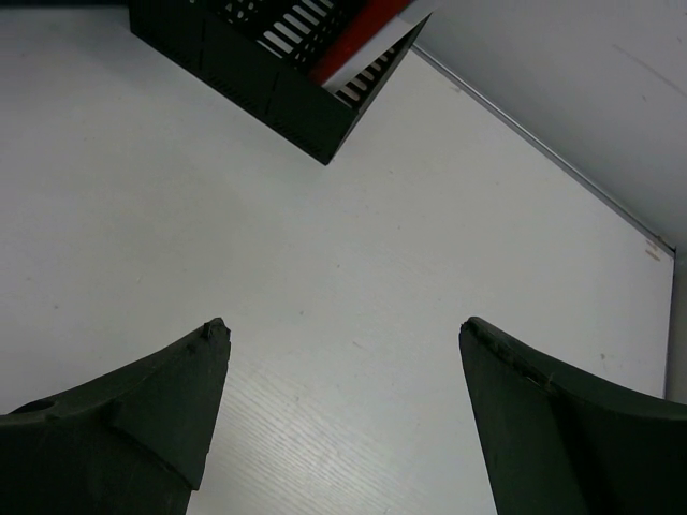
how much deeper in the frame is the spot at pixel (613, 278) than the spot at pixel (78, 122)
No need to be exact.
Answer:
208 mm
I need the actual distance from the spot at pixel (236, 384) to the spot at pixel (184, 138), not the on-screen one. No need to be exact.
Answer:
246 mm
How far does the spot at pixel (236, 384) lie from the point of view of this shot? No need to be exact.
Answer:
354 mm
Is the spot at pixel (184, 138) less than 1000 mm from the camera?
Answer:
yep
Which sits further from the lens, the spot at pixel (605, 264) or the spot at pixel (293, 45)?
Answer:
the spot at pixel (605, 264)
